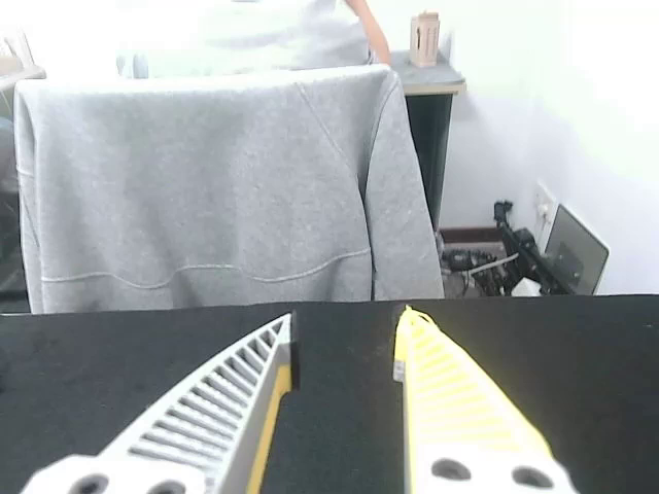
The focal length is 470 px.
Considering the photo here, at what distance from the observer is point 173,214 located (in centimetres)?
57.9

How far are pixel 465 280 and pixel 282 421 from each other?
115.2cm

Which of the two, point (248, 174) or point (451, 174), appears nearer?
point (248, 174)

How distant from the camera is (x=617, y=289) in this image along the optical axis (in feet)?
3.512

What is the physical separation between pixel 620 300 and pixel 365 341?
29.2 centimetres

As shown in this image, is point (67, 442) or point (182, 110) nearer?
point (67, 442)

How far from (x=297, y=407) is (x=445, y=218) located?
1443 mm

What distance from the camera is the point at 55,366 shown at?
493mm

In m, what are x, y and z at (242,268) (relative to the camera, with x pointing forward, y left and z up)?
(0.615, 0.100, -0.035)

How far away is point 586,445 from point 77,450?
426 mm

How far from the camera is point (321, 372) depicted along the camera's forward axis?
463 mm

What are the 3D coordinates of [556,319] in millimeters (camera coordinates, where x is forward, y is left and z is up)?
(506, -255, -84)

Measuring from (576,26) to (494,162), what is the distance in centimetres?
50.9

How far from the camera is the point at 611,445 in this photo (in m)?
0.378

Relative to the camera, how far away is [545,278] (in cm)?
130.9

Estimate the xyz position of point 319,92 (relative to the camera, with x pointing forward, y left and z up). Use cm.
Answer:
(51.8, -0.1, 16.5)

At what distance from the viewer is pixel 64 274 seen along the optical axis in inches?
22.70

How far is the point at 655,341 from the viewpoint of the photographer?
1.539ft

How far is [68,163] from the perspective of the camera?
21.22 inches

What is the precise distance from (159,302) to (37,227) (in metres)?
0.168

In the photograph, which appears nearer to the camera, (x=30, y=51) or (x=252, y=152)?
(x=252, y=152)

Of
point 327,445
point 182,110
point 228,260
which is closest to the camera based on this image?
point 327,445

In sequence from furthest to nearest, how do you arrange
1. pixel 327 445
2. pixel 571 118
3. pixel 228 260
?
1. pixel 571 118
2. pixel 228 260
3. pixel 327 445
